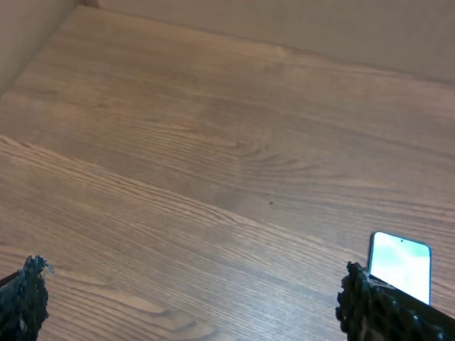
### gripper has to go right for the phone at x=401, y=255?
Yes

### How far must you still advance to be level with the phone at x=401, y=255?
266 mm

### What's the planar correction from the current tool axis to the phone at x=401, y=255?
Right by 283 mm, down by 219 mm

